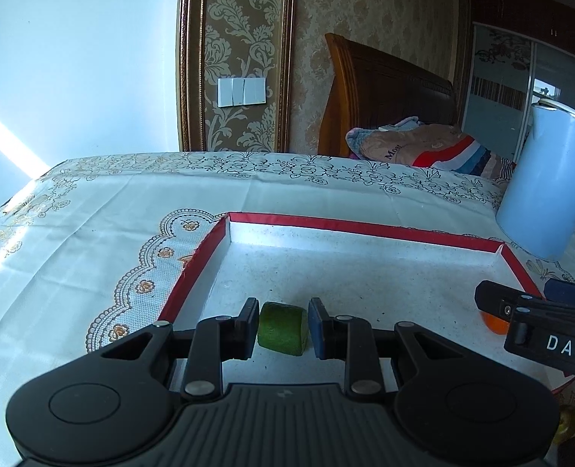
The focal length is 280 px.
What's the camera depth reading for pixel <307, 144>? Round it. 116 cm
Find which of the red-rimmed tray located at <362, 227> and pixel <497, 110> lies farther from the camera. Pixel <497, 110>
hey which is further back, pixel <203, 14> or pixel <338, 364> Pixel <203, 14>
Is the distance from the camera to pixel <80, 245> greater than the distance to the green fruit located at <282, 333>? Yes
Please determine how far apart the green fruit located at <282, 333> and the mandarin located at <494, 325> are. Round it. 19 cm
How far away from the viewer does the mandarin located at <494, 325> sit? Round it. 19 cm
